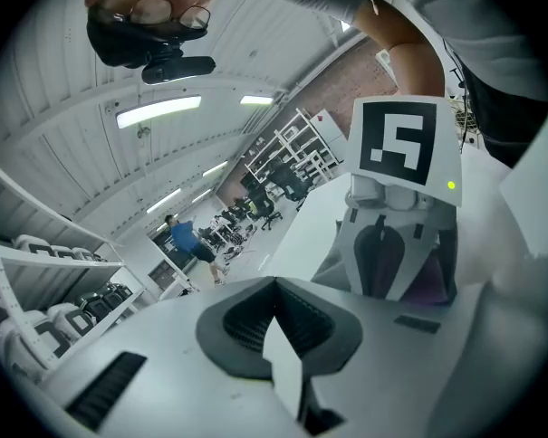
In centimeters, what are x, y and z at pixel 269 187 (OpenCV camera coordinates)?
(-16.3, -112.9, 485.5)

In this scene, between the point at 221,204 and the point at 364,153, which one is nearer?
the point at 364,153

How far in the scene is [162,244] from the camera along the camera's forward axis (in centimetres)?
417.6

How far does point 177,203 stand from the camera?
449.2 cm

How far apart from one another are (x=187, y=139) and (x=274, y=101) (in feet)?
8.648

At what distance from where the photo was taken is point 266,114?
358.9 centimetres

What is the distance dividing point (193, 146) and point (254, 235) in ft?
9.141

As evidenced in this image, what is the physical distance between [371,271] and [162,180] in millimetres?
4438

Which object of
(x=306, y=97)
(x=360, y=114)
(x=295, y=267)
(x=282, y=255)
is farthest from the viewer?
(x=306, y=97)

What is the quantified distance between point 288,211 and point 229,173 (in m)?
3.064

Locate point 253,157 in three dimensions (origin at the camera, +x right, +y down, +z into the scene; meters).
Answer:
(-0.740, -2.174, 4.580)

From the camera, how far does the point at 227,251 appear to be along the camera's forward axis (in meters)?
3.498

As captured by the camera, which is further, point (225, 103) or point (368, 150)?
point (225, 103)

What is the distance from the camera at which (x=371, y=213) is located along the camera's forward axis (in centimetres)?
12.3

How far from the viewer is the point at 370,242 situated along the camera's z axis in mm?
130

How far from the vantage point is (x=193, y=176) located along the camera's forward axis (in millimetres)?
4410

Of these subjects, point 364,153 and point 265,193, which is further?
point 265,193

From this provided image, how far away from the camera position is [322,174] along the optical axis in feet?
8.505

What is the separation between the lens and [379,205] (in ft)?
0.361

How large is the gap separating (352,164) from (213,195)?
5822 millimetres

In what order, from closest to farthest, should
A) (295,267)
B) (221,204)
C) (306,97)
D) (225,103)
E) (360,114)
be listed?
1. (360,114)
2. (295,267)
3. (225,103)
4. (306,97)
5. (221,204)

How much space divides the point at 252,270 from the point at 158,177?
10.647 ft

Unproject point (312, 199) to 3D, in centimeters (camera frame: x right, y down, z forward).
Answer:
(16.8, -8.6, 58.9)
